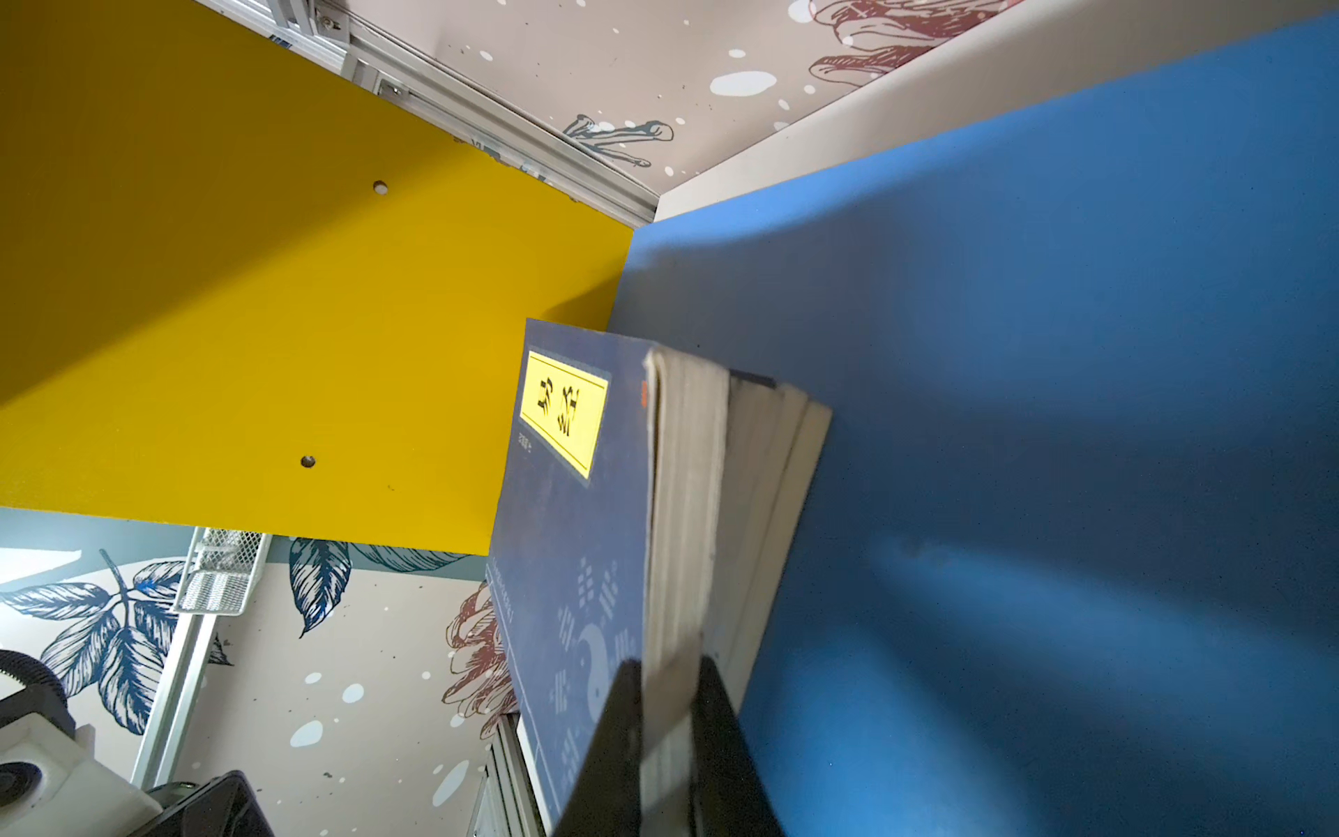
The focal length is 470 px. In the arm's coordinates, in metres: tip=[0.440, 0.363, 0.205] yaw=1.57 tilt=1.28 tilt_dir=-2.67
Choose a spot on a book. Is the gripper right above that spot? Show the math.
Book: at (662, 451)
Going straight down, the gripper lands at: (813, 686)
Offset right in the picture ≈ 0.033 m, ignoring height (the point only appears left of the landing spot because of the viewpoint)
Offset up in the picture ≈ 0.028 m
Picture right, in the arm's axes = (cos(yaw), sin(yaw)) = (cos(1.57), sin(1.57)) = (0.001, 1.000)
Picture up, in the arm's axes = (-sin(yaw), cos(yaw)) = (-1.000, 0.001)
Move = offset right · picture right + offset up · picture up = 0.033 · (0.001, 1.000) + 0.028 · (-1.000, 0.001) = (-0.028, 0.033) m
Goal = tip + move = (0.440, 0.363) + (-0.028, 0.033) = (0.412, 0.396) m
Distance to move = √((-0.028)² + 0.033²) = 0.043 m
Lined up (within 0.02 m)? 0.043 ≥ 0.02, so no
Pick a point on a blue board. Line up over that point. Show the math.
Blue board: at (1048, 294)
Going straight down, the gripper lands at: (813, 686)
Offset right in the picture ≈ 0.075 m
Offset up in the picture ≈ 0.058 m
Picture right, in the arm's axes = (cos(yaw), sin(yaw)) = (cos(1.57), sin(1.57)) = (0.001, 1.000)
Picture up, in the arm's axes = (-sin(yaw), cos(yaw)) = (-1.000, 0.001)
Move = offset right · picture right + offset up · picture up = 0.075 · (0.001, 1.000) + 0.058 · (-1.000, 0.001) = (-0.058, 0.075) m
Goal = tip + move = (0.440, 0.363) + (-0.058, 0.075) = (0.382, 0.438) m
Distance to move = √((-0.058)² + 0.075²) = 0.095 m
Lined up before the move (within 0.02 m)? 0.095 ≥ 0.02, so no
